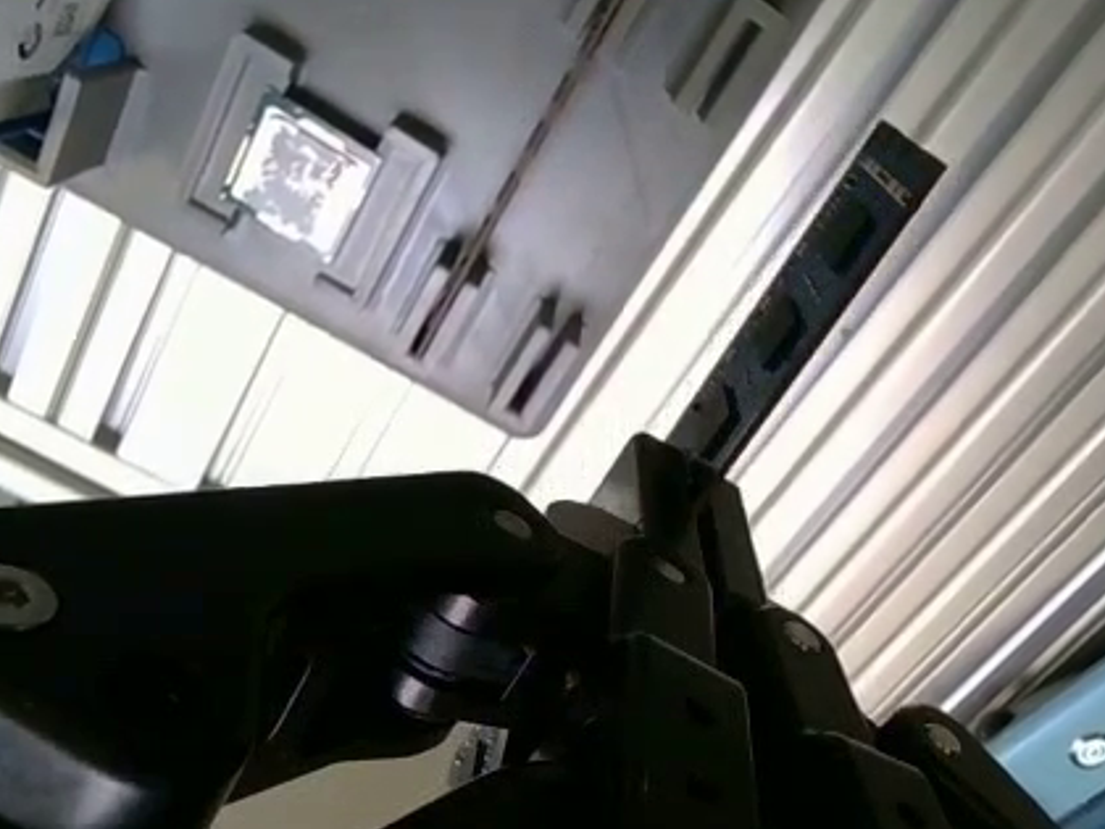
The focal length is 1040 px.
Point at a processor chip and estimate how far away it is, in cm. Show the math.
Pixel: (298, 180)
Edges: (242, 148), (359, 207)
Apparent span = √((359 - 242)² + (207 - 148)²) = 131 px
True span ≈ 3.7 cm
Distance from the camera = focal length · true span / apparent span = 1040 · 3.7 / 131 = 29.4 cm
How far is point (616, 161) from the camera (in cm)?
31.8
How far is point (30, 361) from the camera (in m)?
0.357
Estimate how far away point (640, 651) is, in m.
0.095
